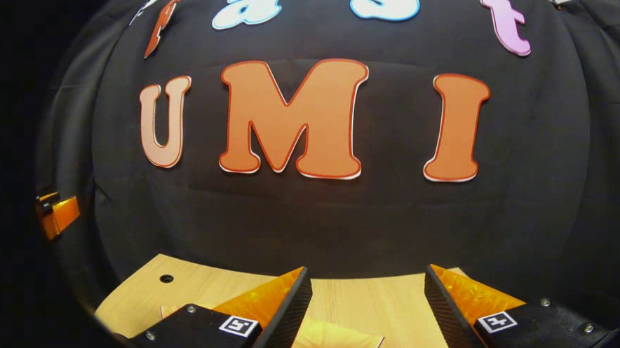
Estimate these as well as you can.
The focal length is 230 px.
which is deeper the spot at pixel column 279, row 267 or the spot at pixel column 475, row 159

The spot at pixel column 279, row 267

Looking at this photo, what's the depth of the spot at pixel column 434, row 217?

~51.9 centimeters

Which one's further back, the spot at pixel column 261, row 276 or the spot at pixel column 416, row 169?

The spot at pixel column 261, row 276

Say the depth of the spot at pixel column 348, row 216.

~54.5 centimeters

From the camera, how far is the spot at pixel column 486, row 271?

~51.7 centimeters

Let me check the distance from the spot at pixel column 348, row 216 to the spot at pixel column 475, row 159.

~37.9 centimeters

